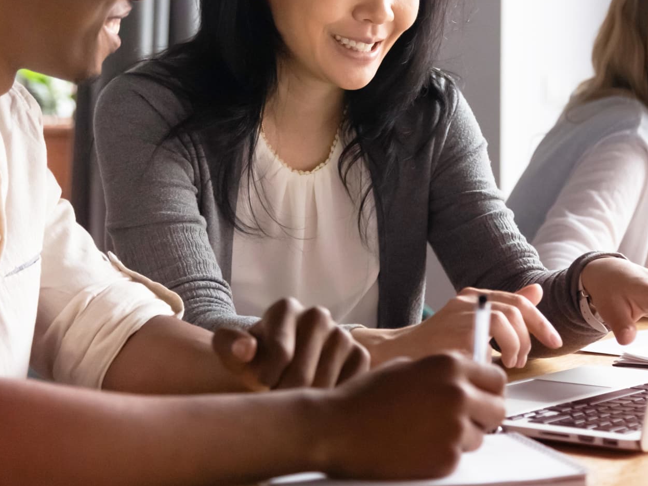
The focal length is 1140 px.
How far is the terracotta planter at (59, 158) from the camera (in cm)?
309.8
